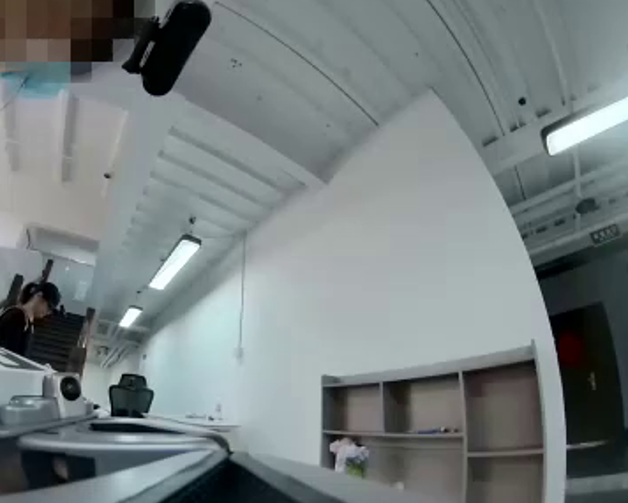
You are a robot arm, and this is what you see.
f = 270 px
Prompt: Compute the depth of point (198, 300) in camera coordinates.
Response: 2.87 m

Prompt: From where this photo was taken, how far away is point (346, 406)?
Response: 1.10 m

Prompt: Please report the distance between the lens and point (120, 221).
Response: 2.08 m

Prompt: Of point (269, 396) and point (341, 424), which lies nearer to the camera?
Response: point (341, 424)

